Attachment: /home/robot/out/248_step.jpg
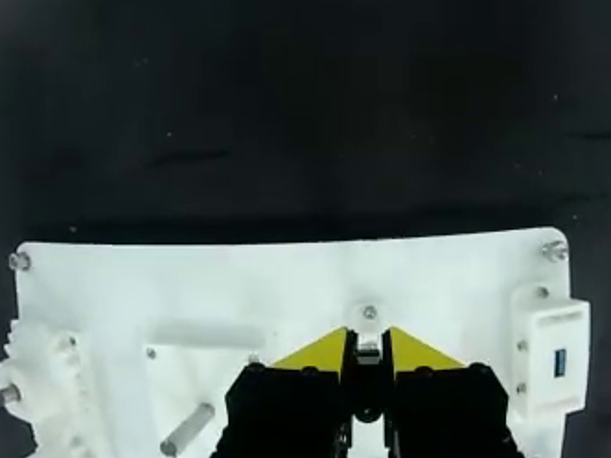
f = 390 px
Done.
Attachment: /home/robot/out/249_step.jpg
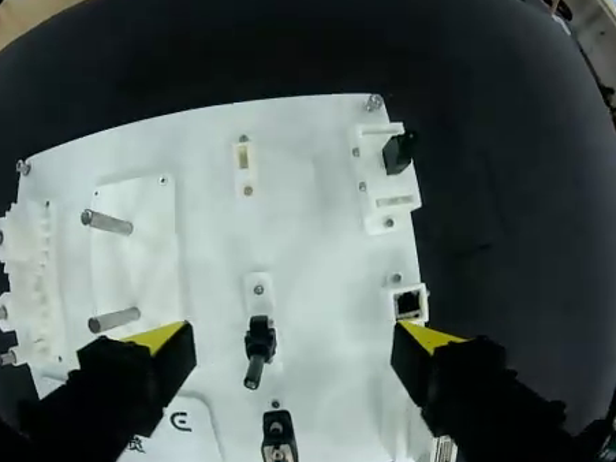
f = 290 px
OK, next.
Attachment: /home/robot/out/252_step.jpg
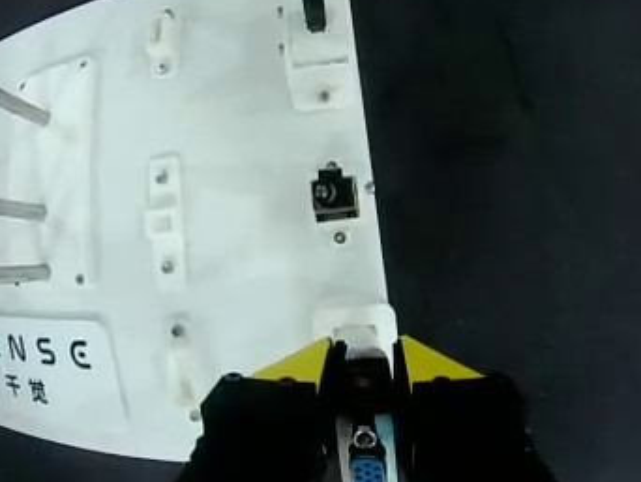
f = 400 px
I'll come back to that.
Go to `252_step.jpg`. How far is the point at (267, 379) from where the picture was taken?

Approximately 8.4 centimeters.

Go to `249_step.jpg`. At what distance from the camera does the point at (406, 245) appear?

It's roughly 16.0 centimeters from the lens.

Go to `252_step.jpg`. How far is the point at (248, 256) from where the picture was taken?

That's 16.8 centimeters.

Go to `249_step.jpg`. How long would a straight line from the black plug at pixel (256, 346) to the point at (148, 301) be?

Around 7.3 centimeters.

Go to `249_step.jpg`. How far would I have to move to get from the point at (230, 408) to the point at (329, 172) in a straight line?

15.1 centimeters

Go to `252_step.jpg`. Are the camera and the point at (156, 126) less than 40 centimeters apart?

Yep

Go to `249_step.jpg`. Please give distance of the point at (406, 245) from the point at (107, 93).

About 24.3 centimeters.

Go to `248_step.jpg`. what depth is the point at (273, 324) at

It's 16.0 centimeters away.

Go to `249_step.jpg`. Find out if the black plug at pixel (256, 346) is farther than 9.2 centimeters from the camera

Yep

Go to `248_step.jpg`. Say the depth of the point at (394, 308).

Roughly 15.4 centimeters.

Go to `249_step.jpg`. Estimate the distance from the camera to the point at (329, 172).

Approximately 16.5 centimeters.

